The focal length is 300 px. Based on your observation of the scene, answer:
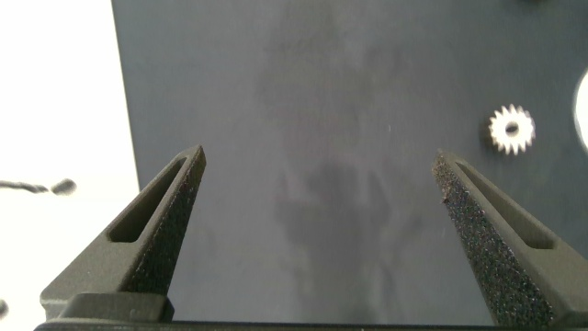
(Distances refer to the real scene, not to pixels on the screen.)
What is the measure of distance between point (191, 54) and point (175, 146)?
0.117 meters

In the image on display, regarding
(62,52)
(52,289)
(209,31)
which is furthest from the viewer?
(62,52)

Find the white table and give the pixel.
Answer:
[55,111]

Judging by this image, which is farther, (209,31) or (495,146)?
(209,31)

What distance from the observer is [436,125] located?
335 millimetres

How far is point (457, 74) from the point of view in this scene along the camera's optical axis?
330mm

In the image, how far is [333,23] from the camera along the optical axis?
1.140 feet

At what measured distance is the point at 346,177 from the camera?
351 mm

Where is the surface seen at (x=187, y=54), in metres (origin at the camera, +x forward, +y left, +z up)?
(0.372, 0.133, 0.138)

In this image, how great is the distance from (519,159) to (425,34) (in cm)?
17.2

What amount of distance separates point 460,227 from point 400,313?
11.40 inches

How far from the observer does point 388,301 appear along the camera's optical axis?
34.7 cm

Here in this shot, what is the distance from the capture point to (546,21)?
1.036 ft

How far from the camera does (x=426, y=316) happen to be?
341 millimetres

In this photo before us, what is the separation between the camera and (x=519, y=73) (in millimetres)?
321

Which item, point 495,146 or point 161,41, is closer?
point 495,146

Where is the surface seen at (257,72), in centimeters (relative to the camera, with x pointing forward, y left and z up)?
(36.1, 4.4, 11.3)

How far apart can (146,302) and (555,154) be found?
406 millimetres
